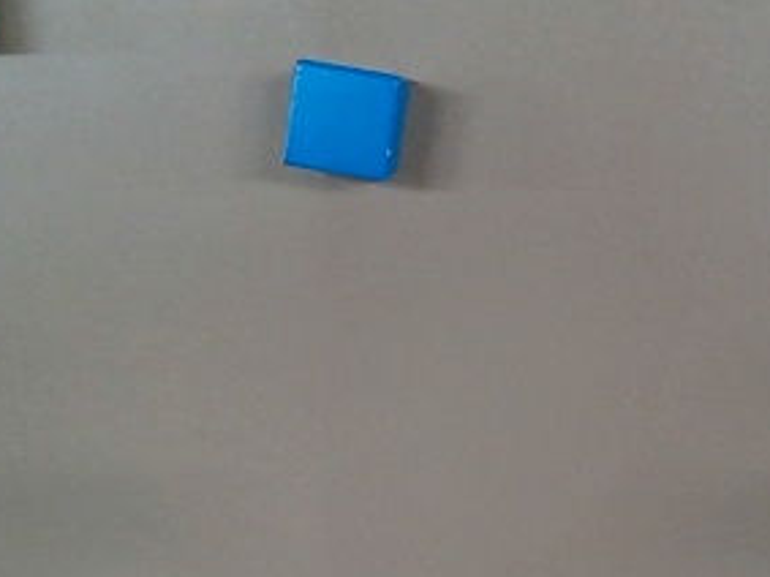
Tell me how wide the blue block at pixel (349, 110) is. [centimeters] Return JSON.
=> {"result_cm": 5}
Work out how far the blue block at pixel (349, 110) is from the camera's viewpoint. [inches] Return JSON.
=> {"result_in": 19}
